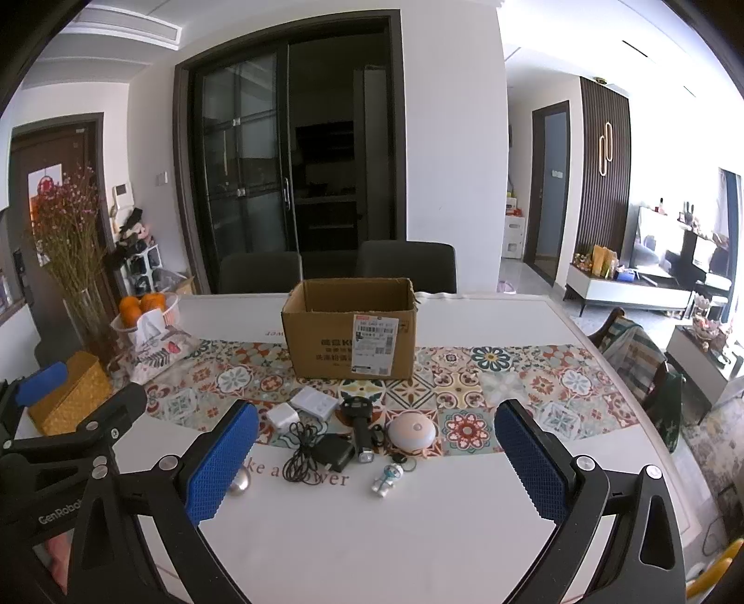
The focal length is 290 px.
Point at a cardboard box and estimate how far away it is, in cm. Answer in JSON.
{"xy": [344, 328], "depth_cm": 48.1}
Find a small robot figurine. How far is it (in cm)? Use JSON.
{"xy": [394, 472], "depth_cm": 35.0}
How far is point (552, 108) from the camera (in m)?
2.134
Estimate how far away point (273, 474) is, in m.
0.364
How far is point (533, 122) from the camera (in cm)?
263.9
